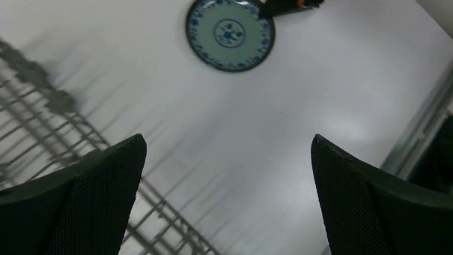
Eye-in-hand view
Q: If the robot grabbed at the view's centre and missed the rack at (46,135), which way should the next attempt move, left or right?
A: Left.
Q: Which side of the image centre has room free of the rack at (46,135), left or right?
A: Right.
